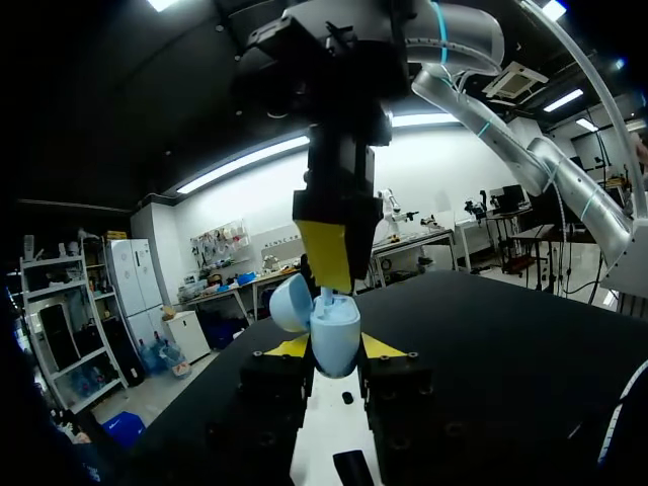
Q1. What's the straight distance from the spot at pixel (446, 380) over to the spot at pixel (520, 228)? In feet, please. Digits only.
A1. 12

Q2. What's the straight distance from the pale blue case seen at (335, 331) over to the spot at pixel (256, 111)? In feet, please. Digits only.
A2. 11

Q3. What's the straight distance from the spot at pixel (158, 295) over to the spot at pixel (428, 229)? In feet, please. Digits only.
A3. 13

Q4. What's the straight distance from the spot at pixel (163, 239) over to the spot at pixel (401, 271)? In feet, please. Digits only.
A4. 13

Q5. I'd like the distance from the camera to the spot at pixel (428, 229). In feet, please. Digits only.
A5. 8

Q6. Does the spot at pixel (163, 239) lie farther from the camera than the pale blue case seen at (335, 331)? True or false?
A6. true

